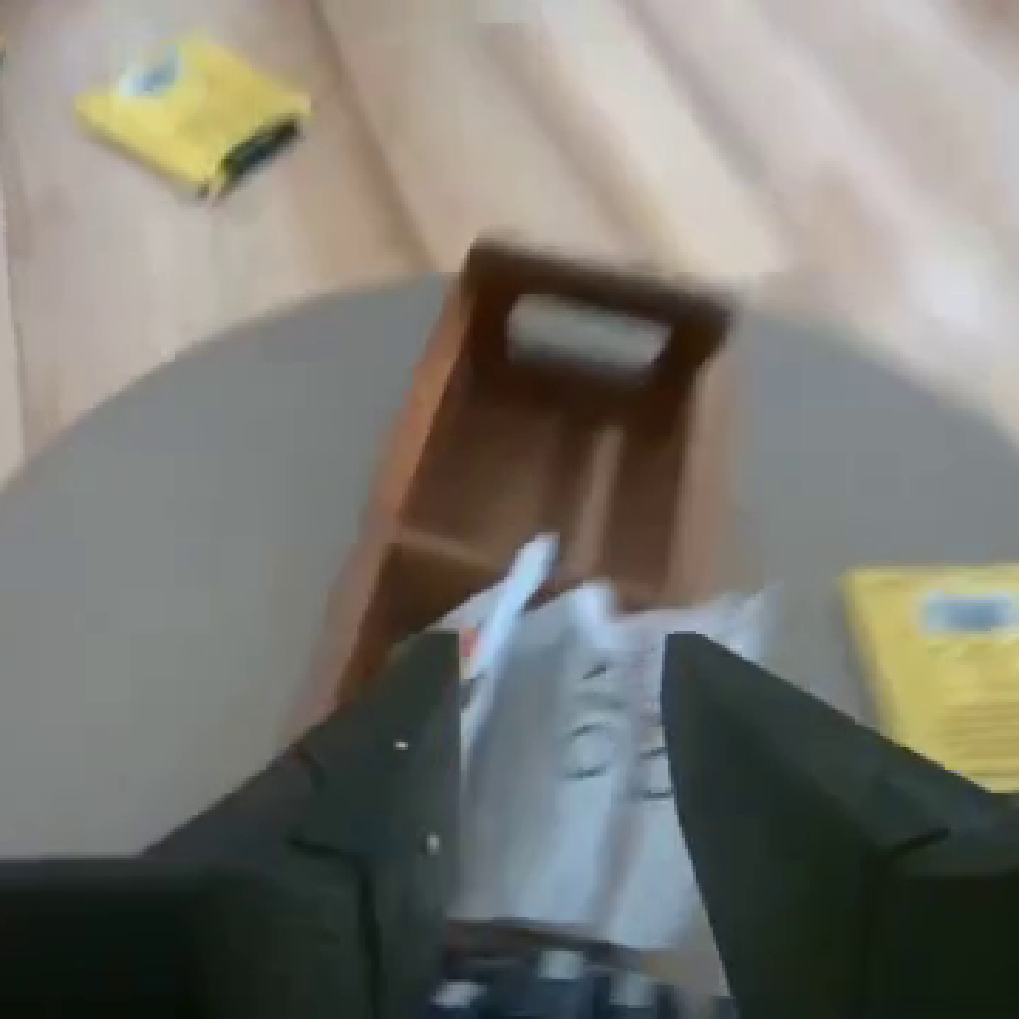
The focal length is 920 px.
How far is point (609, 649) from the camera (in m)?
0.168
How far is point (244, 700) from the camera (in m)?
0.229
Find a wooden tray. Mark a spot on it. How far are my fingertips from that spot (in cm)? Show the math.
Where the fingertips would meet: pixel (573, 670), depth ≈ 10.9 cm
Wooden tray: pixel (559, 434), depth ≈ 27.0 cm
Forward = object depth - fingertip depth = 27.0 - 10.9 = 16.1 cm
Right of the fingertips ≈ 1.1 cm
Down from the fingertips ≈ -4.2 cm
Distance = √(forward² + right² + down²) = √(16.1² + 1.1² + (-4.2)²) = 16.7 cm
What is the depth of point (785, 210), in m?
0.357
